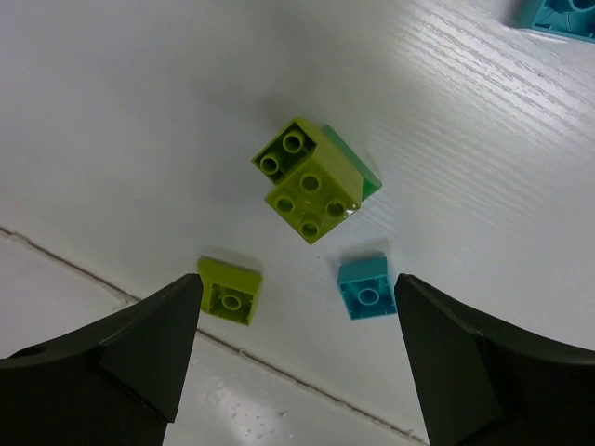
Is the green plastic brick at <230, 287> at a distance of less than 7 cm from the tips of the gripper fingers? no
